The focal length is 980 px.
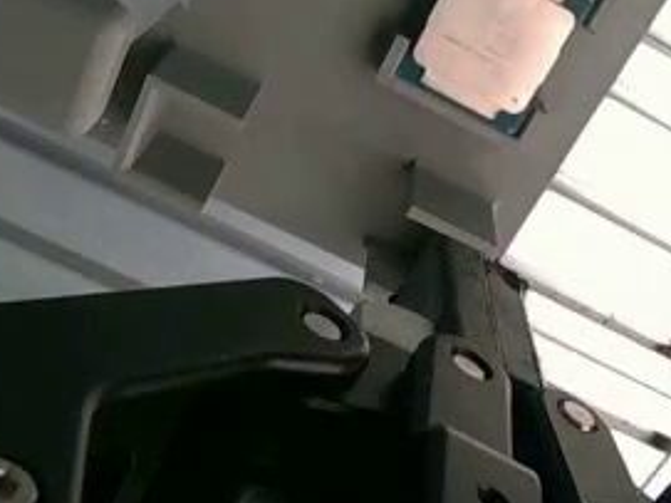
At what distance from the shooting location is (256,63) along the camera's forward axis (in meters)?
0.349

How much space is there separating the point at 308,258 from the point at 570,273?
103 mm

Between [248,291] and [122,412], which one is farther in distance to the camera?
[248,291]

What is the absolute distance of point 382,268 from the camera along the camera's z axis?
35.9 cm

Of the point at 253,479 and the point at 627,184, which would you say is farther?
the point at 627,184

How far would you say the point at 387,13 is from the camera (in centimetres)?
33.8

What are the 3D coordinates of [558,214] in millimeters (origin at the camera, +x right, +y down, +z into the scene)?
(84, -14, 369)

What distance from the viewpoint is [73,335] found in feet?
0.301

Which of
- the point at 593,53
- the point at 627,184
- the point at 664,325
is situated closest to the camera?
the point at 593,53

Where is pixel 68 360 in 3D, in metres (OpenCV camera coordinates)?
(-0.024, 0.010, 0.088)

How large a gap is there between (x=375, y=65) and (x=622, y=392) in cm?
17.1

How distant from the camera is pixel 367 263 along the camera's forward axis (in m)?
0.358

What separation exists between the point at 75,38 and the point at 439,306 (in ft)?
0.351

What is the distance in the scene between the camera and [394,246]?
37.3 centimetres

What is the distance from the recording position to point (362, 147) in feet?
1.175

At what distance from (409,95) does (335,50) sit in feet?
0.100

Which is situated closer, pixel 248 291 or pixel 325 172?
pixel 248 291

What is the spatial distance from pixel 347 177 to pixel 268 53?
0.171 ft

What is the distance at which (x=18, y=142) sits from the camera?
37.5 centimetres

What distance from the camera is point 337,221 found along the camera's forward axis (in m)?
0.372

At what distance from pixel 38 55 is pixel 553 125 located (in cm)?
19.5

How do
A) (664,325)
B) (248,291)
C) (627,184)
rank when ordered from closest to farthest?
(248,291) → (627,184) → (664,325)

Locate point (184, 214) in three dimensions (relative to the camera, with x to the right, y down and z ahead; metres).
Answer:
(-0.057, -0.014, 0.382)
